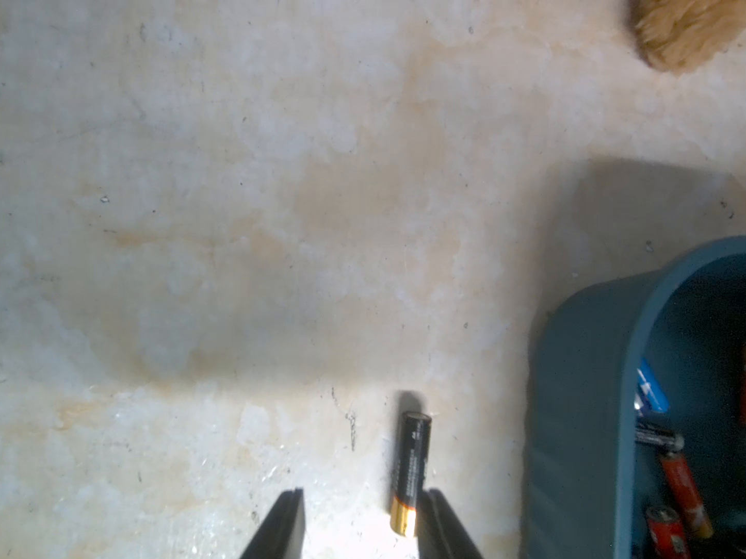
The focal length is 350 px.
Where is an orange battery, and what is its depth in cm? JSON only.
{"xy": [672, 460], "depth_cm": 17.4}
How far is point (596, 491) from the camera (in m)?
0.117
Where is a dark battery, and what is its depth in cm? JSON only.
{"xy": [414, 424], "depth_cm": 15.3}
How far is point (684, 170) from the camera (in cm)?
18.7
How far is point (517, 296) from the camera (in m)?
0.172
